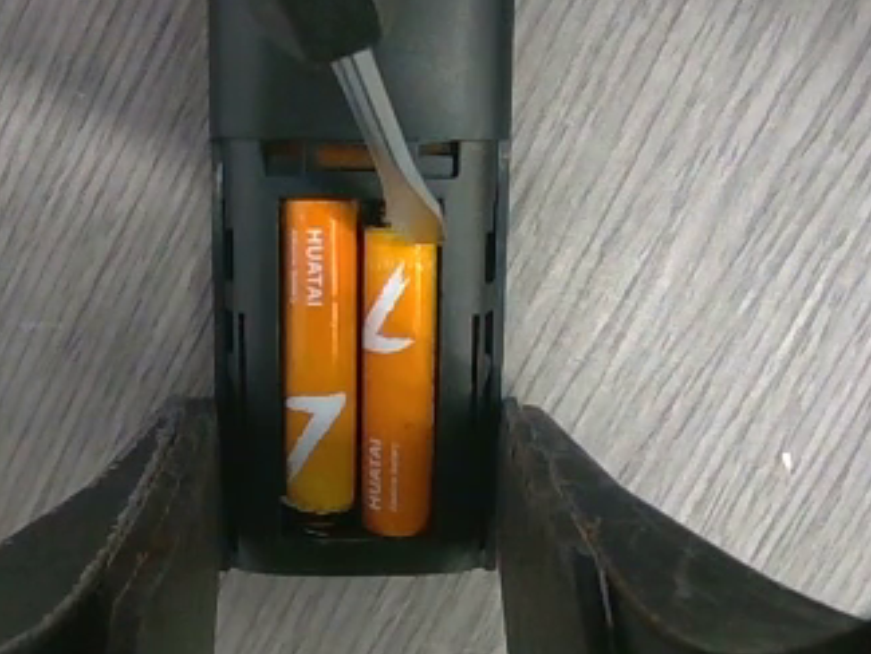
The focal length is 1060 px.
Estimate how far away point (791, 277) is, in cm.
15.3
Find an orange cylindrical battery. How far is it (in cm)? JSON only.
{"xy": [320, 229], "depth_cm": 13.6}
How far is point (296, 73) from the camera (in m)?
0.13
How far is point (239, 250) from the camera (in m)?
0.14
